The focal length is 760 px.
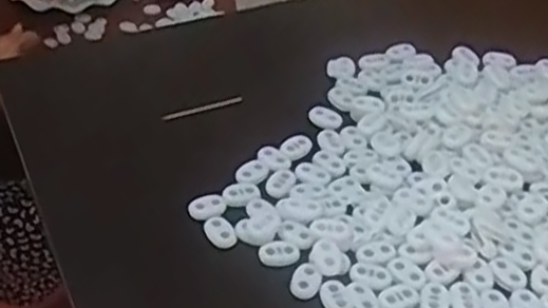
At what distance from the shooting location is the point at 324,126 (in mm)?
513

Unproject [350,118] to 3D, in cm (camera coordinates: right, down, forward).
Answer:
(5.0, -2.3, 52.7)

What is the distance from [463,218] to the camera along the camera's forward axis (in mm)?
450

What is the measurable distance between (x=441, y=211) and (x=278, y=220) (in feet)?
0.310

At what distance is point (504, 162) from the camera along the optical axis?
49.1cm

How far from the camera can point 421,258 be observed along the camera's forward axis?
1.415ft

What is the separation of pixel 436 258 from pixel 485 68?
19.2 centimetres

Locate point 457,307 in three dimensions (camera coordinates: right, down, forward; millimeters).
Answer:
(95, 81, 409)

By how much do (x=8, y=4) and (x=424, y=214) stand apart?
2.592ft

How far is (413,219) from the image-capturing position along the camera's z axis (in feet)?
1.464

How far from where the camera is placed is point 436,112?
1.720ft

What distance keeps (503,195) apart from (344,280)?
117 millimetres

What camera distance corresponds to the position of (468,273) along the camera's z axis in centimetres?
42.6

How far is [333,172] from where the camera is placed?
479mm

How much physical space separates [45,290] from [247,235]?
2.113ft

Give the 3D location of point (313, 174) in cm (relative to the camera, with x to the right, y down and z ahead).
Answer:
(2.3, 1.3, 47.5)

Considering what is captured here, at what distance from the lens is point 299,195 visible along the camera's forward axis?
0.460m

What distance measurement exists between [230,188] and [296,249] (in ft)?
0.193

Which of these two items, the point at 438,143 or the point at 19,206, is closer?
the point at 438,143
